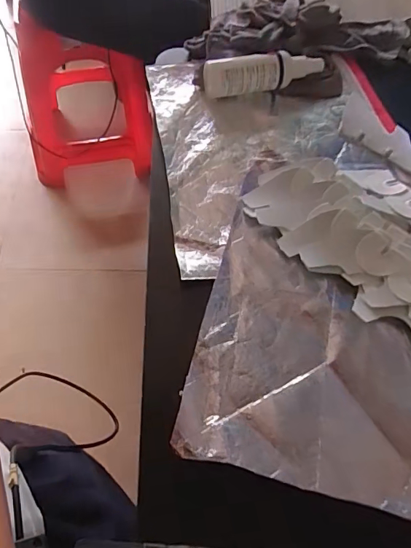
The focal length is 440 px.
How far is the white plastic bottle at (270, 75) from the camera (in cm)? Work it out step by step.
Endpoints: (201, 81), (324, 64)
Actual span ≈ 13.7 cm
Span in the image = √((324 - 201)² + (81 - 64)²) = 124 px
Depth = focal length × actual span / span in the image = 440 × 13.7 / 124 = 48.6 cm
